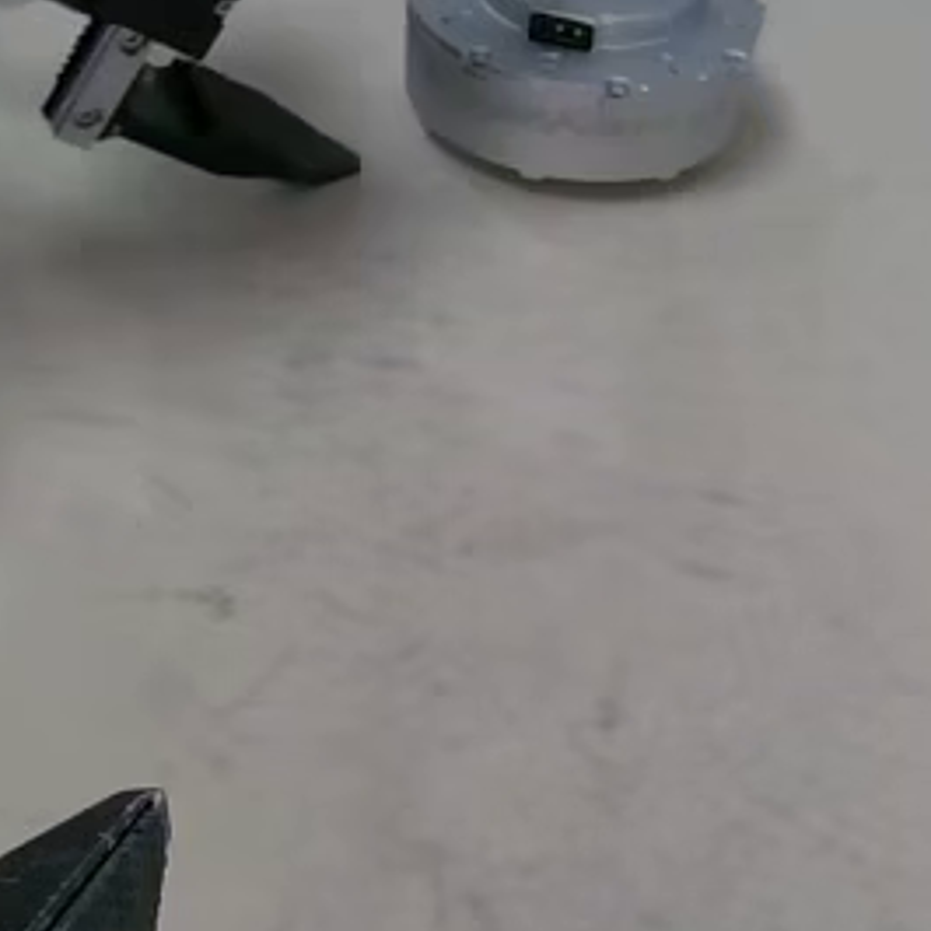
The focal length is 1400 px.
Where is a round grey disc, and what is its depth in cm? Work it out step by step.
Position in the image: (586, 43)
Opposite edges: (411, 45), (754, 45)
Size in pixels = 754 − 411 = 343 px
Physical size ≈ 8.4 cm
Distance = focal length × physical size / size in pixels = 1400 × 8.4 / 343 = 34.3 cm
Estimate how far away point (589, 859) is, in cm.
23.1
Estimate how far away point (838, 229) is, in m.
0.352
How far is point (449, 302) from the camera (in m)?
0.323
